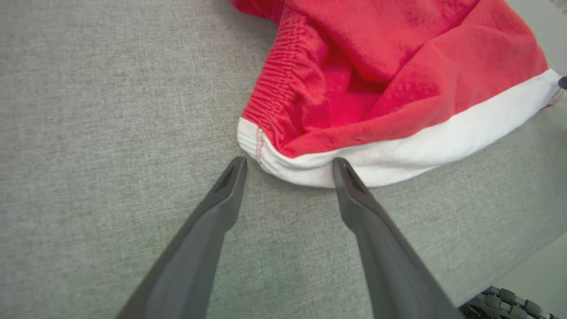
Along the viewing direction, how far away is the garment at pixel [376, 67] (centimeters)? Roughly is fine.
12 cm
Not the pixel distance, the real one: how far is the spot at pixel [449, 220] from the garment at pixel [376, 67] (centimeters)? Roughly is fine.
11 cm
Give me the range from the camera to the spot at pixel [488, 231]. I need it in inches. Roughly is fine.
6 in
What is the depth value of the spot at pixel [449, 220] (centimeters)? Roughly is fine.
14 cm
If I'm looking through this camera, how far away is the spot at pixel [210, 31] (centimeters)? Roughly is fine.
13 cm
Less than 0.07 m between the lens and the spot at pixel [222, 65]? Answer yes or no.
No
